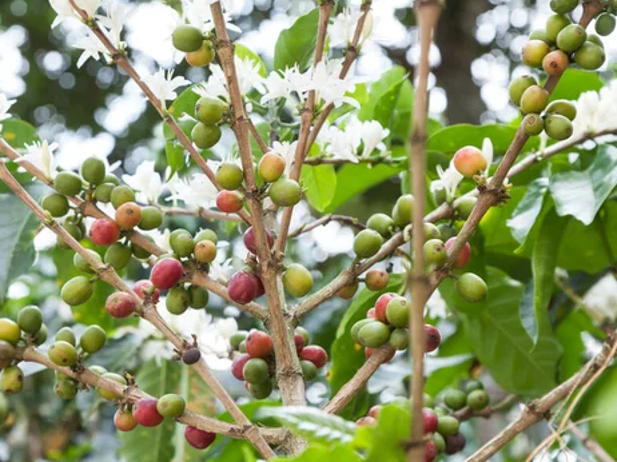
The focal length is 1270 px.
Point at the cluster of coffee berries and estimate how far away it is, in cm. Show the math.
Position in the image: (265, 359)
Opposite edges: (233, 363), (326, 354)
Span in pixels = √((326 - 233)² + (363 - 354)²) = 93 px
True span ≈ 4.1 cm
Depth = focal length · true span / span in pixels = 1270 · 4.1 / 93 = 56.0 cm
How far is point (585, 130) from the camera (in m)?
0.644
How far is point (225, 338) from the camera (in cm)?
62.9
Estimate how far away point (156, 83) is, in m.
0.556
